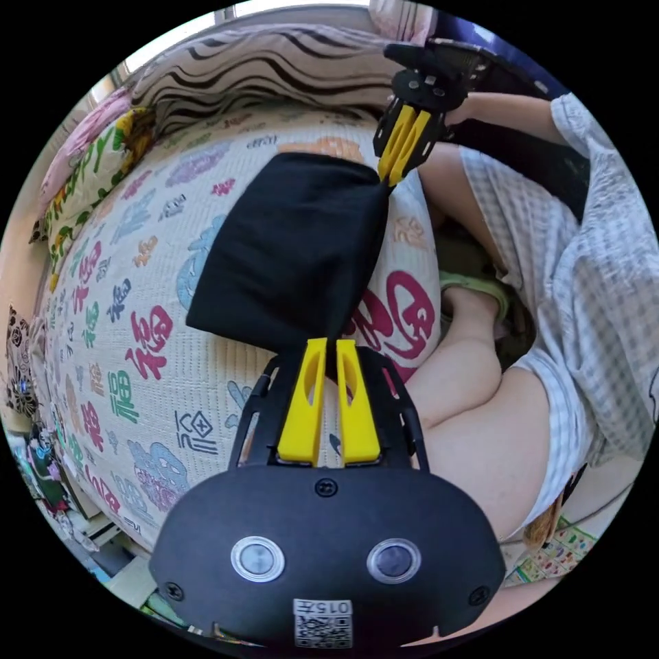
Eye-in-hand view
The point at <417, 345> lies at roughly 318 mm from the camera.
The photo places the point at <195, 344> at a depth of 283 mm.
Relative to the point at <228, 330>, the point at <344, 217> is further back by 43 mm.
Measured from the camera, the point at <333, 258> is 278 mm away.
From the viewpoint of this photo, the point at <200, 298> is 255 mm away.
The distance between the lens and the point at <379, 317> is 306 mm.
